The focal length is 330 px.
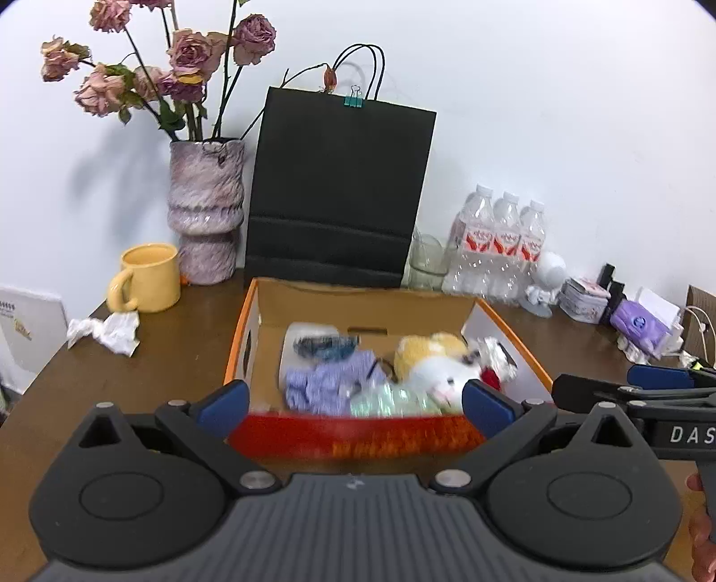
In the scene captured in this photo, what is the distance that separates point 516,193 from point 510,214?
59 mm

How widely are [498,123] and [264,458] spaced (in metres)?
0.64

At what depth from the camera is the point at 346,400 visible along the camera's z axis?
0.31 metres

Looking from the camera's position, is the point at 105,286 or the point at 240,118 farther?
the point at 105,286

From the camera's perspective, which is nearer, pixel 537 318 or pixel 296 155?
pixel 296 155

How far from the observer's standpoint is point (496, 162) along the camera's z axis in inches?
22.20

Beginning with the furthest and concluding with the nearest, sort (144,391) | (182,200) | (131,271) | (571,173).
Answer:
(571,173) > (182,200) > (131,271) > (144,391)

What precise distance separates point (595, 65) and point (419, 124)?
19.78 inches

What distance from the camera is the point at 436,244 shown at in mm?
637

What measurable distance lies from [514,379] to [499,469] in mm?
354

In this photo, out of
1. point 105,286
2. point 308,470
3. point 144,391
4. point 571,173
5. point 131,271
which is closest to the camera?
point 308,470

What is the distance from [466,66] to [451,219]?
0.998 ft

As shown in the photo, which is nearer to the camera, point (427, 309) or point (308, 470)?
point (308, 470)

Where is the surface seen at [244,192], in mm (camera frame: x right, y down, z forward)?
(-195, -187, 539)

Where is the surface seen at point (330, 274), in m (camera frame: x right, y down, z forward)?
(-0.040, -0.041, 0.527)

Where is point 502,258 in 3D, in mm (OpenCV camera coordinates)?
(283, -80, 601)

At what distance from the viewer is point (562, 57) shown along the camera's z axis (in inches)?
17.57

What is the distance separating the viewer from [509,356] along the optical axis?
0.39m

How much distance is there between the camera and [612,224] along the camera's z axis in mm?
629

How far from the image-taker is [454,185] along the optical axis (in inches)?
23.04

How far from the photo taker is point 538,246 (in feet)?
1.93

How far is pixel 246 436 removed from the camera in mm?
242

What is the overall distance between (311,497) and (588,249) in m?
0.84
